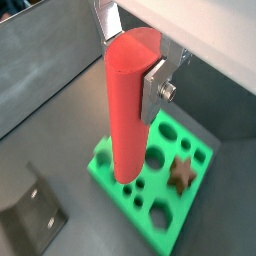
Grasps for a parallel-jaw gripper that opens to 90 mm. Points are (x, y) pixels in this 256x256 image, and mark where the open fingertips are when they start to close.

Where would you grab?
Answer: [[165, 162], [193, 192]]

